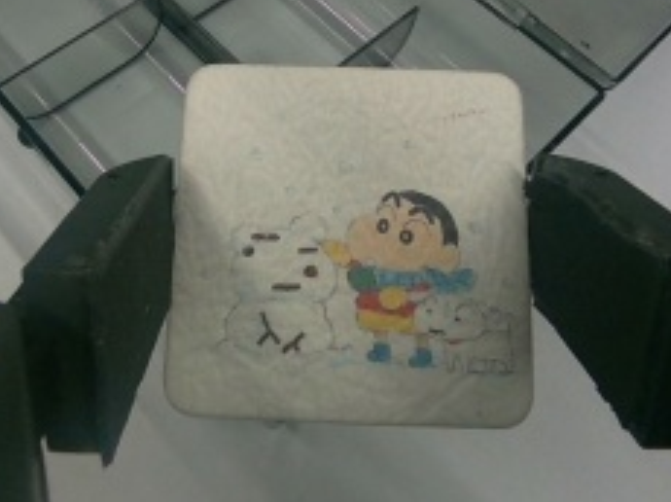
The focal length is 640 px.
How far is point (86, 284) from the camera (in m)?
0.066
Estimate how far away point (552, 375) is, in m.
0.180
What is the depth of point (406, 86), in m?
0.101
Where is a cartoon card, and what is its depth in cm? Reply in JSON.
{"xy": [351, 313], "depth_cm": 9.2}
